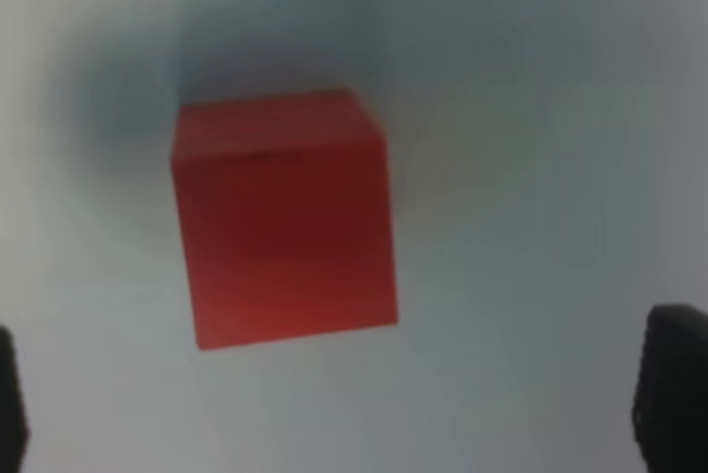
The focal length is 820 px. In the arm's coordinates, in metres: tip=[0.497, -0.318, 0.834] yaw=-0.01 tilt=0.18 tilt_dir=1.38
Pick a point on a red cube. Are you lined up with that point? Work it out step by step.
Red cube: pixel (284, 217)
Where the gripper would land: (293, 264)
Error right in the picture: about -0.002 m
Error up in the picture: about 0.009 m
Picture right, in the arm's axes = (cos(yaw), sin(yaw)) = (cos(-0.01), sin(-0.01)) = (1.000, -0.010)
Picture up, in the arm's axes = (-sin(yaw), cos(yaw)) = (0.010, 1.000)
Move = error right * picture right + error up * picture up = -0.002 * (1.000, -0.010) + 0.009 * (0.010, 1.000) = (-0.002, 0.009) m
New position = tip + move = (0.497, -0.318) + (-0.002, 0.009) = (0.495, -0.309) m
Distance to move = sqrt((-0.002)^2 + 0.009^2) = 0.009 m
Lined up (within 0.02 m)? 0.009 < 0.02, so yes
